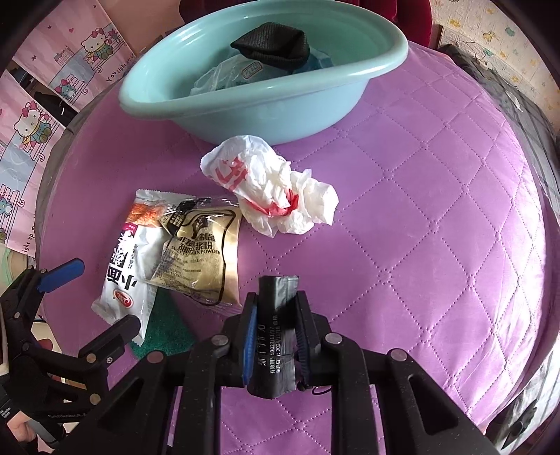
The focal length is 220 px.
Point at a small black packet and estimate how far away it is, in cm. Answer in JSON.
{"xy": [273, 378], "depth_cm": 10.3}
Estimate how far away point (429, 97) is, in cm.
16.8
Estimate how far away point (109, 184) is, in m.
0.213
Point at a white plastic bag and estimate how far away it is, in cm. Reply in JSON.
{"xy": [279, 198], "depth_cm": 12.9}
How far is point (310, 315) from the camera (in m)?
0.094
